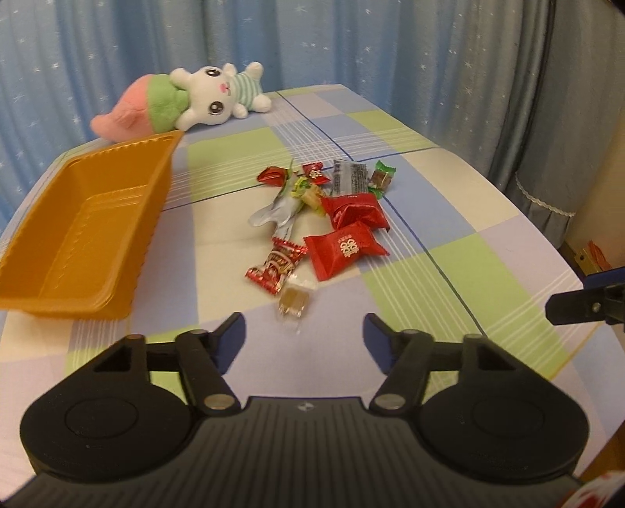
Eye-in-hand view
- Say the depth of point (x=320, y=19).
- 56.9cm
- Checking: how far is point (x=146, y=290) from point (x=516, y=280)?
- 36.1cm
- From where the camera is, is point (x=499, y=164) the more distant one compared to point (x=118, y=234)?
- yes
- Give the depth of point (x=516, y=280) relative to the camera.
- 23.1cm
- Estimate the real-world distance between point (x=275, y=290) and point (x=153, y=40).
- 77.2cm
